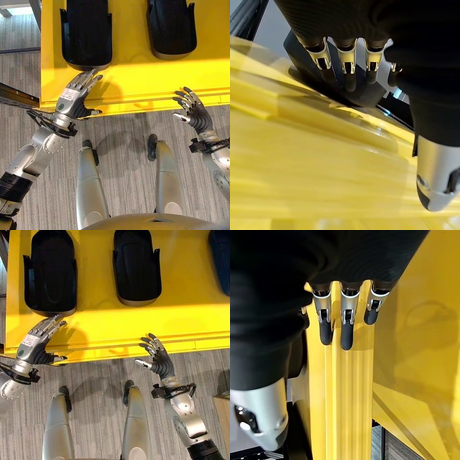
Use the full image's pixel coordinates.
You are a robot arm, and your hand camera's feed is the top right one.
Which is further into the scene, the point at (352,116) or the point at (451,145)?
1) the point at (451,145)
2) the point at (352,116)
2
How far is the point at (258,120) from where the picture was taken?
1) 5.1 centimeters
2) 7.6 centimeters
2
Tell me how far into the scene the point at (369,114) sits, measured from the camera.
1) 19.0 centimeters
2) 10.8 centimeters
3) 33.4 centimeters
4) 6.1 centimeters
1
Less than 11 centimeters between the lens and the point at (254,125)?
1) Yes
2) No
1
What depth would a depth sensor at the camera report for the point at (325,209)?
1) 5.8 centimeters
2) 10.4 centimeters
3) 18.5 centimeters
2
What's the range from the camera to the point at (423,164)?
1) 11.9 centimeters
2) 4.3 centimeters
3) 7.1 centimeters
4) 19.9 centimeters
3
